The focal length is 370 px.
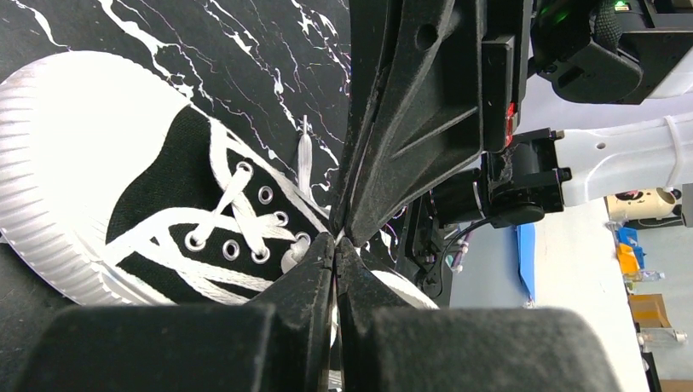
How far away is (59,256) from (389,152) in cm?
12.3

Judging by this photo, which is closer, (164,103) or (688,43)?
(164,103)

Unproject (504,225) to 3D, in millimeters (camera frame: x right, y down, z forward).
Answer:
(173, 32, 406)

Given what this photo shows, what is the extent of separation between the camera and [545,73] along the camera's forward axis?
0.224 meters

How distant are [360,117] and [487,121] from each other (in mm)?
62

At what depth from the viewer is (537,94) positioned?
2.011 ft

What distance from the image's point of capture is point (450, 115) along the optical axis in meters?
0.160

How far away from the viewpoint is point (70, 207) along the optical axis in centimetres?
12.0

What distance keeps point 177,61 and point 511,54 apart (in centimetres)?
17.5

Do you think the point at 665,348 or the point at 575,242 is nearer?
the point at 665,348

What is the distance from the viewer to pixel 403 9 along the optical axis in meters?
0.135

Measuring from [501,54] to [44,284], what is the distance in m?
0.200

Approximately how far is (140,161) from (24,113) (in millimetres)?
37

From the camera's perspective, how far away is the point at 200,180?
6.42 inches

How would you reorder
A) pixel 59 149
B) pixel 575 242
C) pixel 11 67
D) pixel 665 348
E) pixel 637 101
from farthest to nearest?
pixel 575 242 → pixel 665 348 → pixel 637 101 → pixel 11 67 → pixel 59 149

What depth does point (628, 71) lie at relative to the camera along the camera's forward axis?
209 millimetres

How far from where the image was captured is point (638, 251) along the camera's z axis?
236.9 cm

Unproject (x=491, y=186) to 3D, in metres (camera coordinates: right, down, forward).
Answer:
(0.150, -0.010, 0.384)

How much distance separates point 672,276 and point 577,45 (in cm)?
277.5

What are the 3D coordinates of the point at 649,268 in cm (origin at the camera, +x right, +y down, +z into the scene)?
(188.0, 45.3, 229.1)

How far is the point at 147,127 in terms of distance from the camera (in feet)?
0.473

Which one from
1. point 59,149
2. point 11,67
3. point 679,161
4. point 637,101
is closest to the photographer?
point 59,149

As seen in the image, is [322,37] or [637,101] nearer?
[637,101]
